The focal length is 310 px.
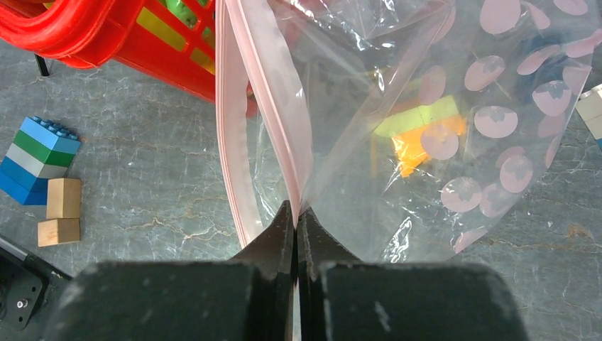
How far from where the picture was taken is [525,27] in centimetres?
28.1

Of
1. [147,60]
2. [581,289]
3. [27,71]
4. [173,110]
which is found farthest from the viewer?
[27,71]

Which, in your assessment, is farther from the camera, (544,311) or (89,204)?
(89,204)

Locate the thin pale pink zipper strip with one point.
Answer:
(237, 106)

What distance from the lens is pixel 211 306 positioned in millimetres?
31

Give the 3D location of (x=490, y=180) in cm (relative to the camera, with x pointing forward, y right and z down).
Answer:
(29.1, 18.2, 0.9)

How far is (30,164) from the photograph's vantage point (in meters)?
0.383

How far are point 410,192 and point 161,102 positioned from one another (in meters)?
0.316

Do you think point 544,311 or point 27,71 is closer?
point 544,311

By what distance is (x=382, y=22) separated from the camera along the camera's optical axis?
29.8 centimetres

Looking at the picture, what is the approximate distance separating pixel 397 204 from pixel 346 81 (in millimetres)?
132

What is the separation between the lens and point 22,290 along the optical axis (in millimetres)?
385

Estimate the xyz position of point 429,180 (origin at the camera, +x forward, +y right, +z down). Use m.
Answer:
(0.301, 0.128, 0.009)

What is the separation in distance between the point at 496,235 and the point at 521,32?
190 millimetres

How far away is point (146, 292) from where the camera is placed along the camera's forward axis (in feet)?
0.105

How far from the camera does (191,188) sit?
1.190 ft

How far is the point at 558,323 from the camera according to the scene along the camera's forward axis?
0.267 meters
